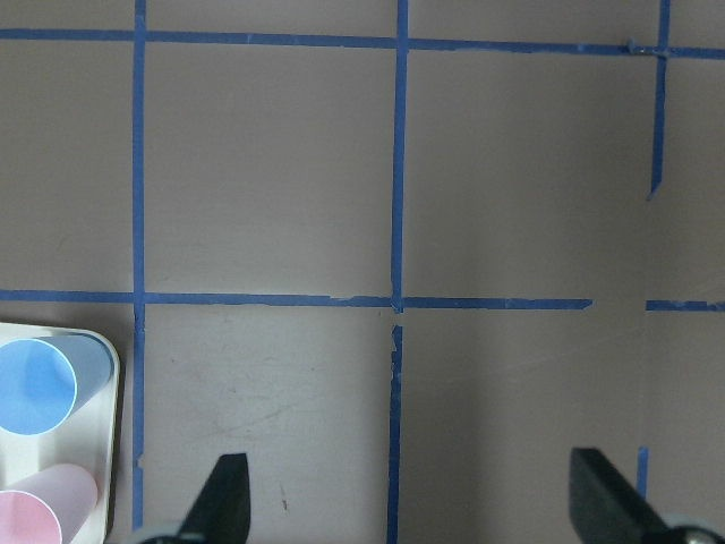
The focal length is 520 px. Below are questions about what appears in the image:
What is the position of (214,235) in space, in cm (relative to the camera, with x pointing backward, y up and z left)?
(-48.5, 3.3, 14.2)

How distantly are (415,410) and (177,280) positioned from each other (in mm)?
254

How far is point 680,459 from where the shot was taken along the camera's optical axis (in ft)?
1.668

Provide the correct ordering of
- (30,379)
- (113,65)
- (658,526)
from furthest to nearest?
(113,65) → (30,379) → (658,526)

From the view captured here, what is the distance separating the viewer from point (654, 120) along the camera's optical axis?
0.493 meters

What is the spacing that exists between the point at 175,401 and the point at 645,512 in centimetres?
45.4

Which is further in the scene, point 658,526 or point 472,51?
point 472,51

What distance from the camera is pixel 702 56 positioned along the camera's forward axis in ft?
1.612

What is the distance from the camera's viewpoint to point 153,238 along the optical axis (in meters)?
0.484

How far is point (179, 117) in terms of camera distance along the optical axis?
0.480 m

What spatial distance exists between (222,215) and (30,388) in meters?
0.218

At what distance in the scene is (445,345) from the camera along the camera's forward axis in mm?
496

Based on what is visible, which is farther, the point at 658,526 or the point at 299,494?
the point at 299,494

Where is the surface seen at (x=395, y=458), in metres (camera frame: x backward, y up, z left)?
(-0.499, -0.179, -0.027)

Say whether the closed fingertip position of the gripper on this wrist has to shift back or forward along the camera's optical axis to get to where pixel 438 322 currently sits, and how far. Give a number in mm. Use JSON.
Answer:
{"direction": "forward", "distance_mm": 335}

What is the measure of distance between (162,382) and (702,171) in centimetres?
54.8

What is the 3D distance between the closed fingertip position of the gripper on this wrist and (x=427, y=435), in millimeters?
356

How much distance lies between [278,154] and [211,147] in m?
0.061

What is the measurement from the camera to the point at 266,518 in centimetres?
49.8

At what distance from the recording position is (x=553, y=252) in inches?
19.51

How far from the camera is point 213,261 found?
1.596ft

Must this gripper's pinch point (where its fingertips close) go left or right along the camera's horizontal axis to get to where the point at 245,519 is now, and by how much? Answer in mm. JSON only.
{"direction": "left", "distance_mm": 45}

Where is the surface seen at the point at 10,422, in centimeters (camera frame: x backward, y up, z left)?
(-40.4, -11.7, 27.7)

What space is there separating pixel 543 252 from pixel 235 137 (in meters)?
0.307

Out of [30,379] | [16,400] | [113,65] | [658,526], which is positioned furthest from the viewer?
[113,65]

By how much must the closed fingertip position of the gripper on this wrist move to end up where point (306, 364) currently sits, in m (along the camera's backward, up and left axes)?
(-0.333, -0.029, 0.069)

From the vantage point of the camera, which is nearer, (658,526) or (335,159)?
(658,526)
